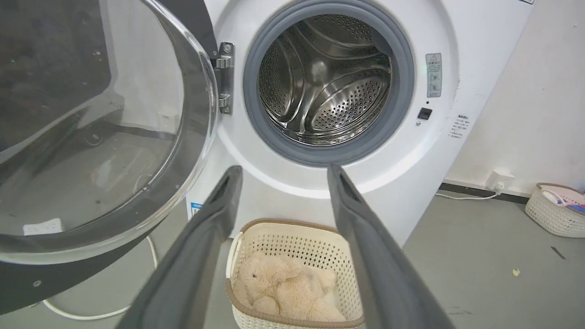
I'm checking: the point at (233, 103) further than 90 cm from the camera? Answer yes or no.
no
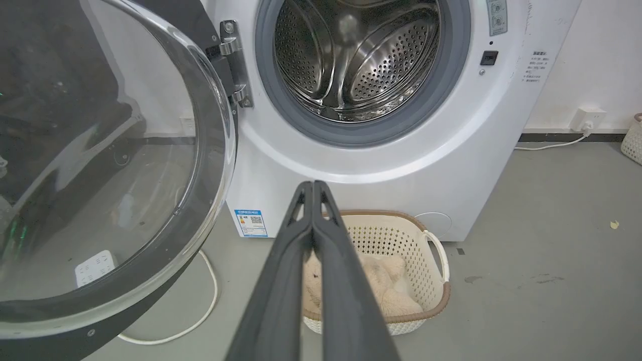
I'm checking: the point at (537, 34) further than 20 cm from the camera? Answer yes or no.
yes
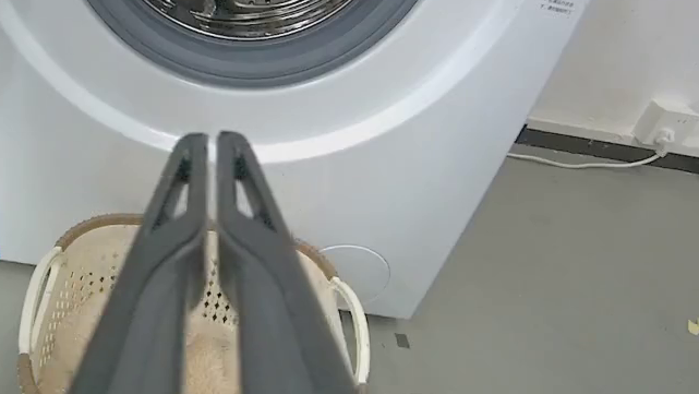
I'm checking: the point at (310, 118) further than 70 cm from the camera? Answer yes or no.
no
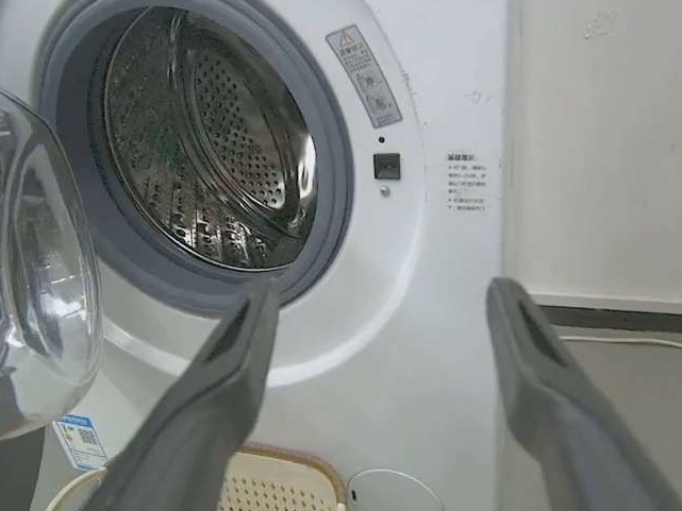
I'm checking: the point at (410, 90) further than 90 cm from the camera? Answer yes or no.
no
